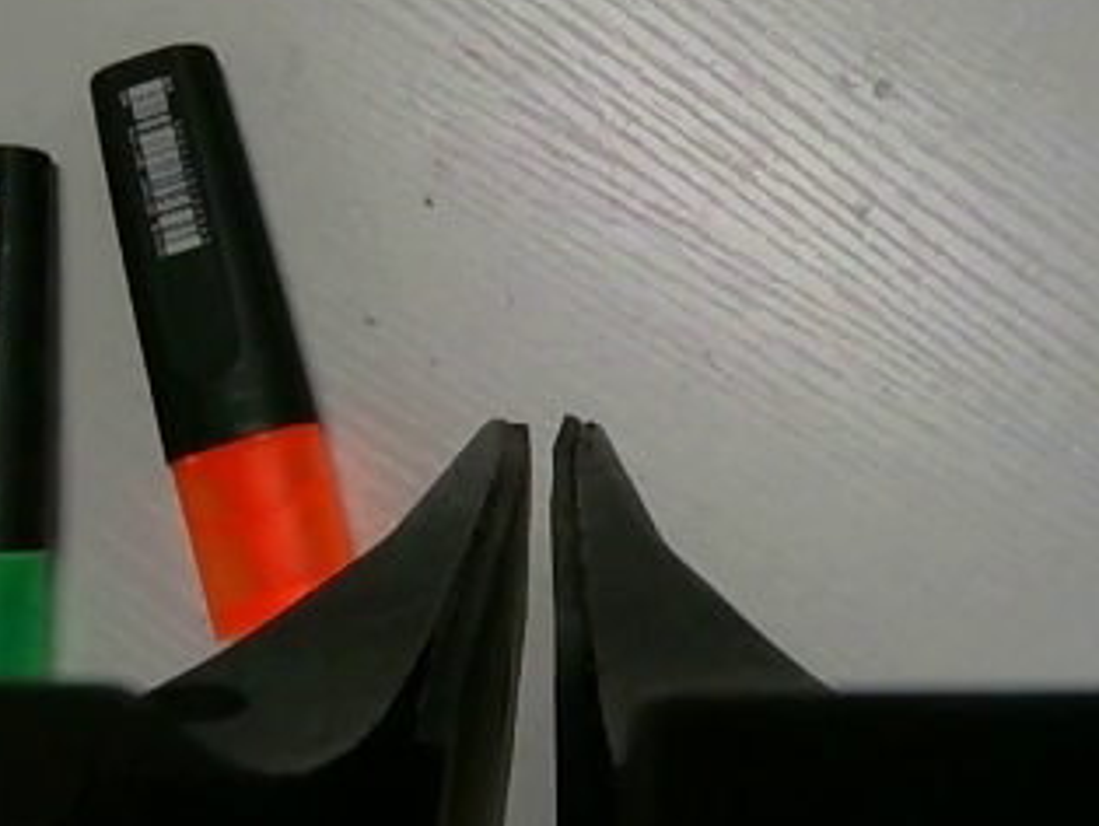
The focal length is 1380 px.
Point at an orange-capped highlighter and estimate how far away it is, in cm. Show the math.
Location: (236, 414)
Edge pixels: (146, 358), (287, 318)
Apparent size = √((287 − 146)² + (358 − 318)²) = 147 px
Physical size ≈ 2.5 cm
Distance from the camera = focal length × physical size ÷ apparent size = 1380 × 2.5 ÷ 147 = 23.5 cm
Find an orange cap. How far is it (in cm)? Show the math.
Location: (260, 495)
Edge pixels: (192, 550), (341, 511)
Apparent size = √((341 − 192)² + (550 − 511)²) = 154 px
Physical size ≈ 2.6 cm
Distance from the camera = focal length × physical size ÷ apparent size = 1380 × 2.6 ÷ 154 = 23.3 cm
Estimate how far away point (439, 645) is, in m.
0.087
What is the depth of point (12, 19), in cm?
26.0
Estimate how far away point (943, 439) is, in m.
0.240
